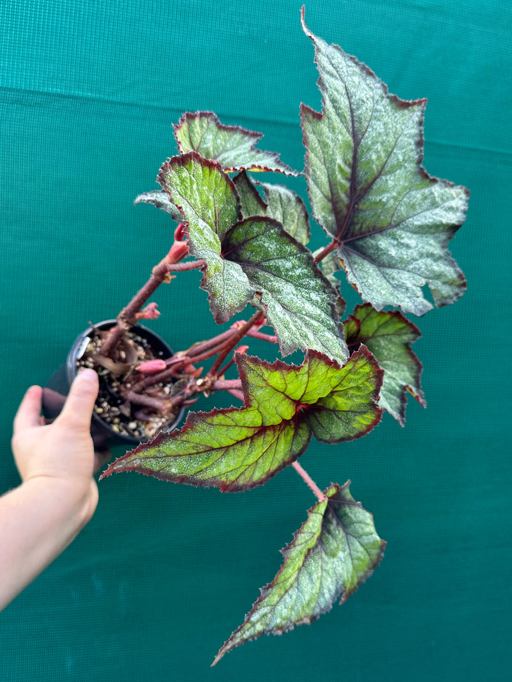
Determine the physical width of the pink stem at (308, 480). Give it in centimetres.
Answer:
That'd be about 0.6 cm.
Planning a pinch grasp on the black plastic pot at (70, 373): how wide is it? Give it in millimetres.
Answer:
I'd estimate 119 mm.
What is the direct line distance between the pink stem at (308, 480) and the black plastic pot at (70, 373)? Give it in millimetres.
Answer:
It's about 233 mm.
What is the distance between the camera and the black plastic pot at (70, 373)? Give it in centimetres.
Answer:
It's roughly 68.6 cm from the lens.
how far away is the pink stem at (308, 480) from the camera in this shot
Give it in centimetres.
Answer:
The pink stem at (308, 480) sits about 59.6 cm away.
